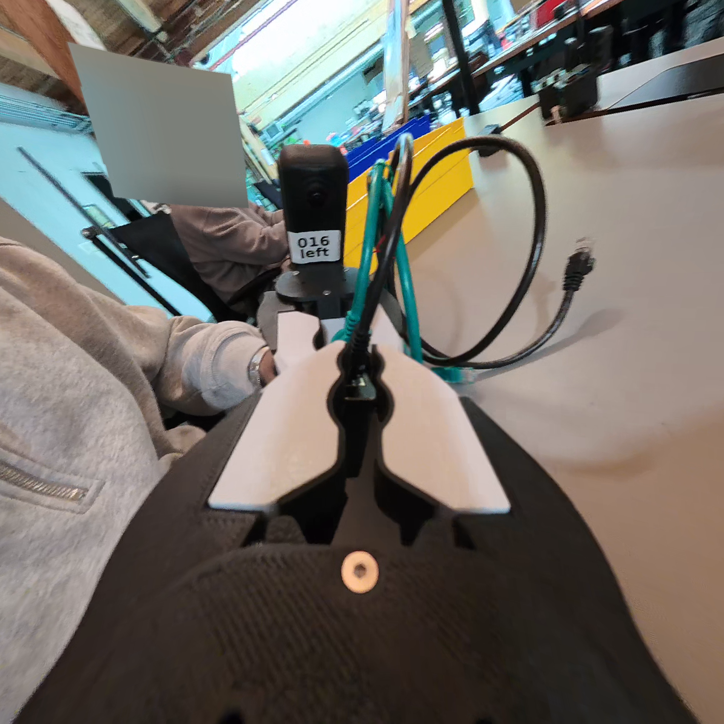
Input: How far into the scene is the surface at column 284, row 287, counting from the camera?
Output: Approx. 0.222 m
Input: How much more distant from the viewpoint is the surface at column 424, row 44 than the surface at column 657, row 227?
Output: Approx. 2.703 m
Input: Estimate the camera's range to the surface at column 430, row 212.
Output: Approx. 0.510 m
